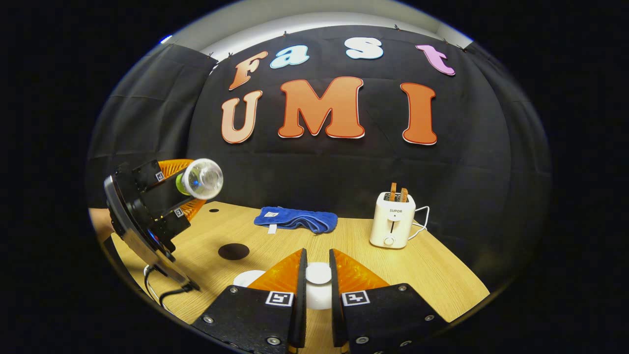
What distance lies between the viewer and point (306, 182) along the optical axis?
67.3cm

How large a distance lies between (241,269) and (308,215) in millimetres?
335

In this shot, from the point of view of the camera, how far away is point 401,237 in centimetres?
37.5

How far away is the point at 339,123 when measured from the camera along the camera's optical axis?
56.9 cm

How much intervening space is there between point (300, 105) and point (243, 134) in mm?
331

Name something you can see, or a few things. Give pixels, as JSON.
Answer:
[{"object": "teacup lid", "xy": [318, 273]}]

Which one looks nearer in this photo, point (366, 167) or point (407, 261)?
point (407, 261)

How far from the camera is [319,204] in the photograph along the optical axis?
0.685 metres

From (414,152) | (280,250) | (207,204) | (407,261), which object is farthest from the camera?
(207,204)

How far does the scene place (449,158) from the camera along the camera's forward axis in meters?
0.441

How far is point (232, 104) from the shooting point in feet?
2.281

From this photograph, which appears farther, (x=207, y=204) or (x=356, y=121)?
(x=207, y=204)

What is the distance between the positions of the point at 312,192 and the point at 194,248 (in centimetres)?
53.5

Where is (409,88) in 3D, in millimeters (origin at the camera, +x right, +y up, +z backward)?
(371, 417, -433)

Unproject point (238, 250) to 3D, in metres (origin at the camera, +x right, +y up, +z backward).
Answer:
(-0.234, -0.236, -0.388)

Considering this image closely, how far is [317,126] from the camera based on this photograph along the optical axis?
602 mm

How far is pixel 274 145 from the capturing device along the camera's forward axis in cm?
67.5

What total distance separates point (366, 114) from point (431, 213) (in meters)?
0.533
